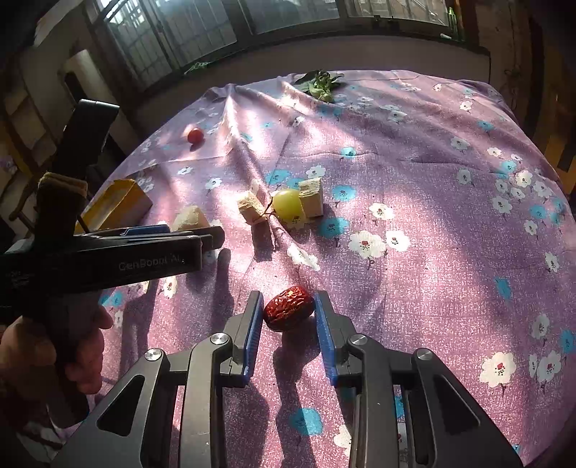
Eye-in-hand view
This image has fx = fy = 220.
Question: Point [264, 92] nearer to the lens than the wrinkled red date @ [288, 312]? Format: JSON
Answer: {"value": false}

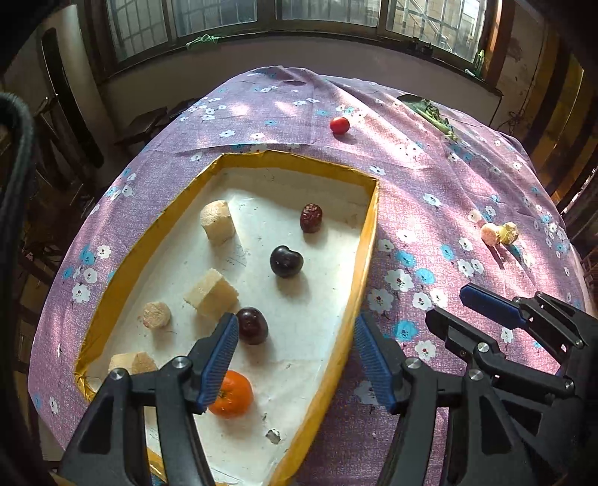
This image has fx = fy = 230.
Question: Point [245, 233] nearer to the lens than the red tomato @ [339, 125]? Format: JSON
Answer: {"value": true}

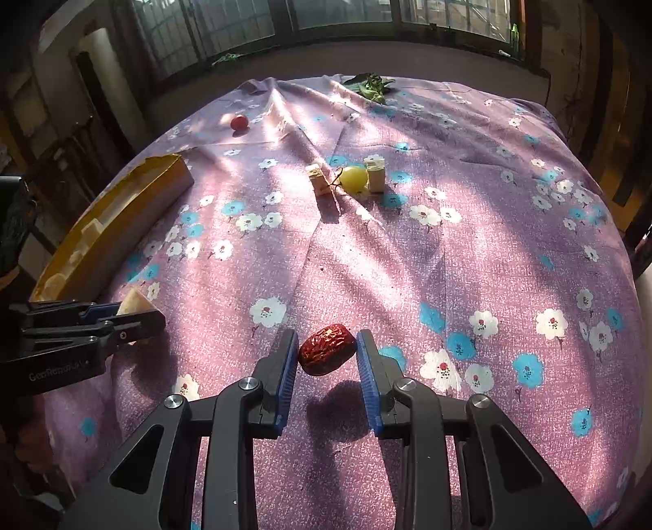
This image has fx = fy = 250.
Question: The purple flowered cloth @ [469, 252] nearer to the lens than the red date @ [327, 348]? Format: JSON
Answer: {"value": false}

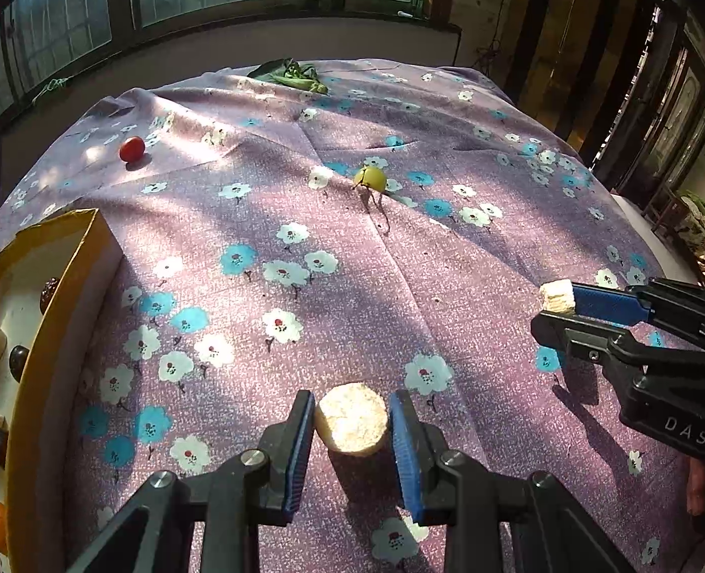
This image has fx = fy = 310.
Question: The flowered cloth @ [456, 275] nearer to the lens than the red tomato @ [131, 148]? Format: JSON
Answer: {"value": true}

